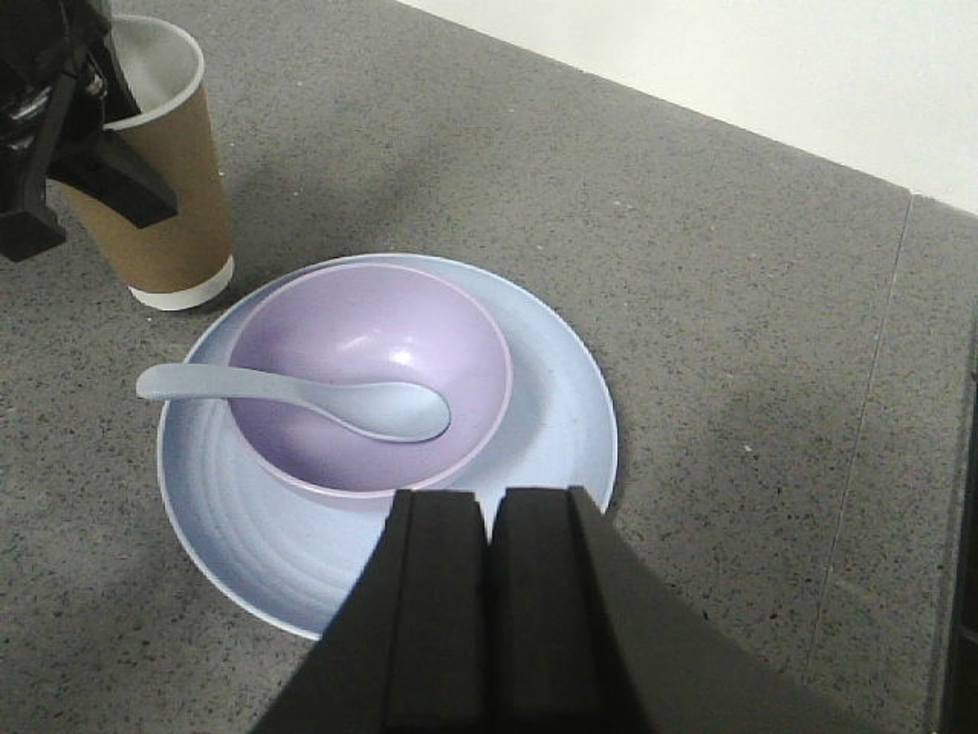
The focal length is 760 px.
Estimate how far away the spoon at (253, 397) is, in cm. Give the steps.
Physical span ~ 15.2 cm
Endpoints: (136, 387), (449, 416)
Span in the image = sqrt((449 - 136)**2 + (416 - 387)**2) = 314 px
Depth = focal length * physical span / span in the image = 760 * 15.2 / 314 = 36.8 cm
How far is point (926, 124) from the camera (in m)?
0.551
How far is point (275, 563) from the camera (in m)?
0.347
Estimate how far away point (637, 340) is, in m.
0.463
